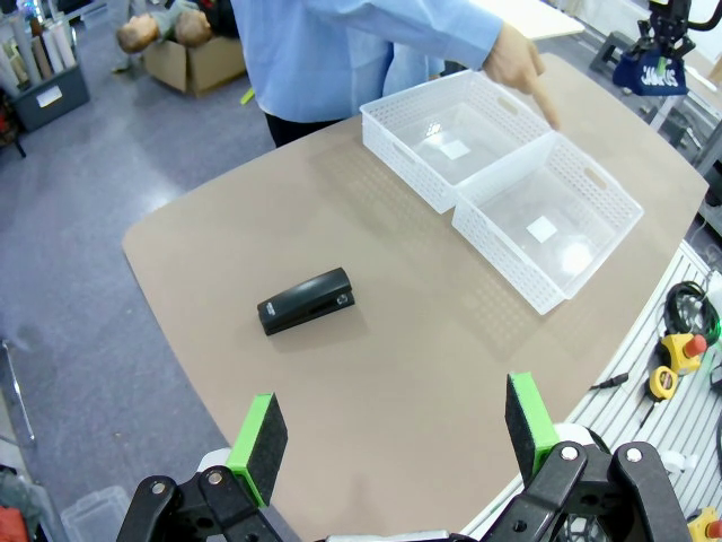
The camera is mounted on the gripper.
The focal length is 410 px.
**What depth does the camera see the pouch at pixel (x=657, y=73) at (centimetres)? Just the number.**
55.6

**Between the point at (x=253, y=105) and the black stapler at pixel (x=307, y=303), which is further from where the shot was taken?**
point at (x=253, y=105)

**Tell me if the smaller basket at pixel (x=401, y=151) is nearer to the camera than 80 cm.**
Yes.

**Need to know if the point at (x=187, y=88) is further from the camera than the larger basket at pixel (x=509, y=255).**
Yes.

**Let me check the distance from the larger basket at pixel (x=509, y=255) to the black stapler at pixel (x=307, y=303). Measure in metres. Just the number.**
0.274

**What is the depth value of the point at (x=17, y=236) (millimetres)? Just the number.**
1555

